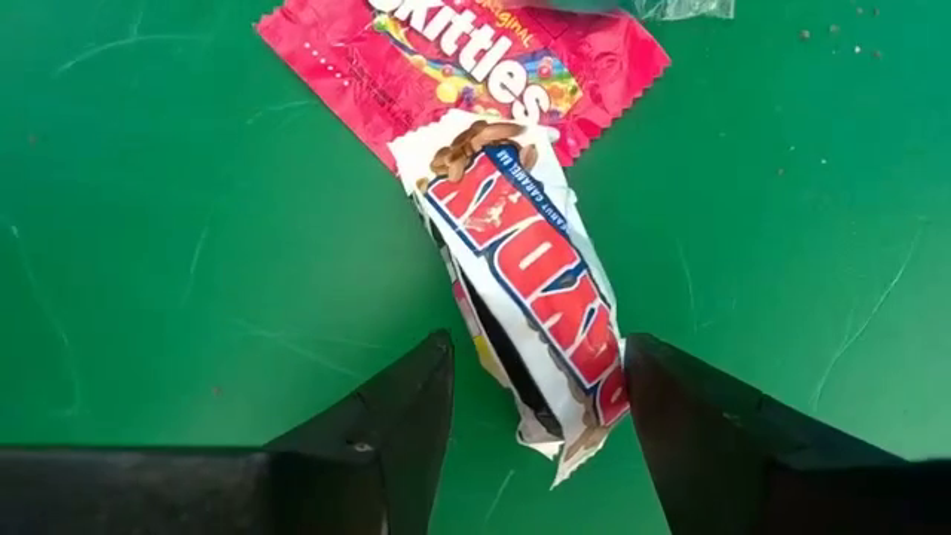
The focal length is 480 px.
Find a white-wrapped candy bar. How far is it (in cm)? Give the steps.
Location: (477, 162)
Opposite edges: (455, 110), (602, 443)
Size in pixels = sqrt((602 - 455)^2 + (443 - 110)^2) = 364 px
Actual size: about 8.6 cm
Depth = focal length * actual size / size in pixels = 480 * 8.6 / 364 = 11.3 cm
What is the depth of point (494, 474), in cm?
12.9
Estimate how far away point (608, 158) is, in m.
0.135
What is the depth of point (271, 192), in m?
0.130
